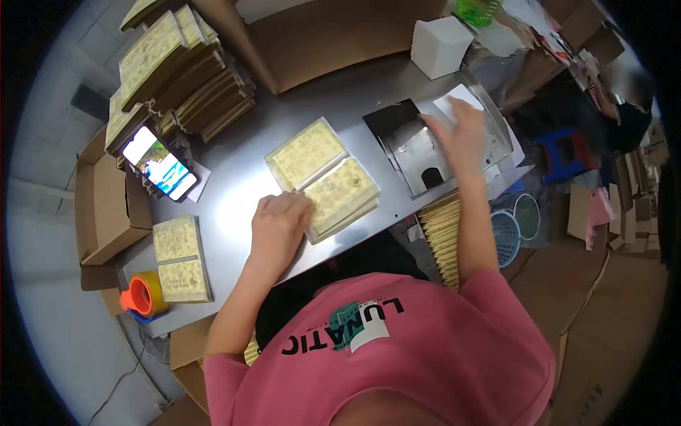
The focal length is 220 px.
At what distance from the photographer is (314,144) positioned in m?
0.342

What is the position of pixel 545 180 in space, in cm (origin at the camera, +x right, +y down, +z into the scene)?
(149.6, -24.5, 104.8)

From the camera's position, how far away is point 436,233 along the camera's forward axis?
18.07 inches

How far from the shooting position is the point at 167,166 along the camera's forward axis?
28.8 cm

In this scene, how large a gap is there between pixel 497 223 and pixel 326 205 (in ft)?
3.607

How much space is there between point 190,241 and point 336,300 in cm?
28.5

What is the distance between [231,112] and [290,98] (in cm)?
12.3

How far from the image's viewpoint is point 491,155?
0.361 meters

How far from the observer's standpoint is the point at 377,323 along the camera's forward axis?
0.800ft

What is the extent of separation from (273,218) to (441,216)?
1.184 feet

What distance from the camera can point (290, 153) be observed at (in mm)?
340

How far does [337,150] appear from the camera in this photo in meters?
0.344

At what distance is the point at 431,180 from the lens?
52.7 cm

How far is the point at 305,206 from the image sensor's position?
12.23 inches

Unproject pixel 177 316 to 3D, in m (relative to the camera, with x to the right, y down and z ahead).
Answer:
(-0.345, 0.215, 0.326)

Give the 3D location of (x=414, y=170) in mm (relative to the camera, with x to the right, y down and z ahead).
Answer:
(190, -114, 537)
